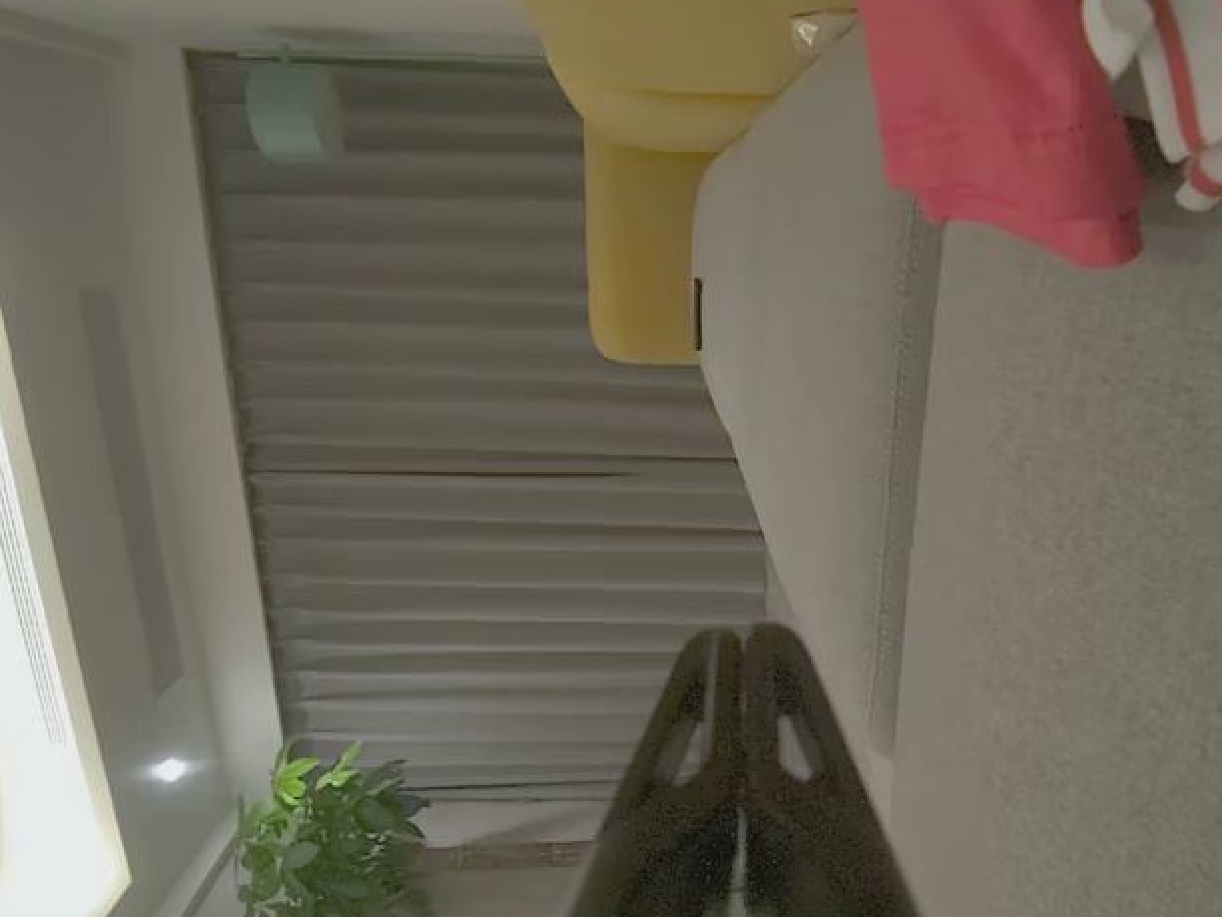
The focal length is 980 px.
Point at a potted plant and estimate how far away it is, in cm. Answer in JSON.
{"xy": [325, 862], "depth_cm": 342.2}
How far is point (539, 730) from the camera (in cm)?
432.3
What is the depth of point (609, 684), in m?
4.289
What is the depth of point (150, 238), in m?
3.502
